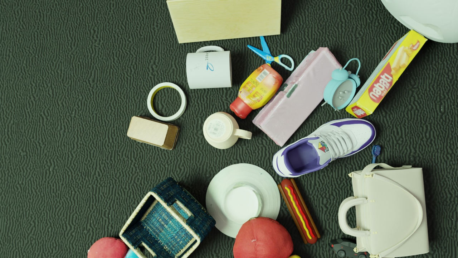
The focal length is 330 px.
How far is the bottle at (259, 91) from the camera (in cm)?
76.4
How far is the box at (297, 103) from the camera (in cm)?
77.1
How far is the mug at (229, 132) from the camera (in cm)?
74.1
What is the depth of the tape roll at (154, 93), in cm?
80.1
